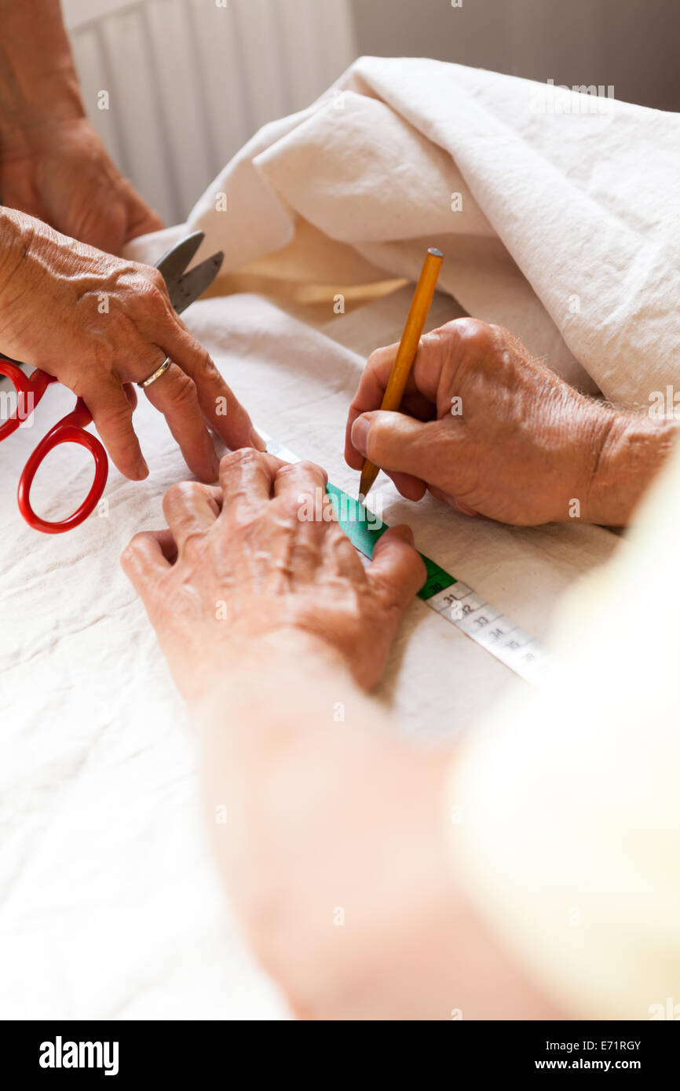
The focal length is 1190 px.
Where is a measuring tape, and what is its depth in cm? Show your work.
Location: (441, 587)
Endpoints: (257, 430), (542, 672)
Apparent size = √((542 - 257)² + (672 - 430)²) = 374 px
True size ≈ 19.3 cm
Distance from the camera = focal length · true size / apparent size = 1190 · 19.3 / 374 = 61.4 cm
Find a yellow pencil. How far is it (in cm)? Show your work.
Location: (407, 349)
Endpoints: (363, 498), (436, 249)
Apparent size = √((436 - 363)² + (498 - 249)²) = 259 px
True size ≈ 14.0 cm
Distance from the camera = focal length · true size / apparent size = 1190 · 14.0 / 259 = 64.3 cm
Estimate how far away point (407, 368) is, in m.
0.646
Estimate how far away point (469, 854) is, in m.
0.487
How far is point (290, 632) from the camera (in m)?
0.548
